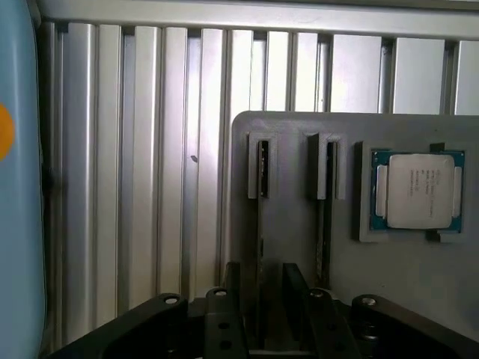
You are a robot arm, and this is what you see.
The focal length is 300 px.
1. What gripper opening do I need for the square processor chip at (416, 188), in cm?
5.2
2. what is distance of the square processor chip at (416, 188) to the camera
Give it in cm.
16.4
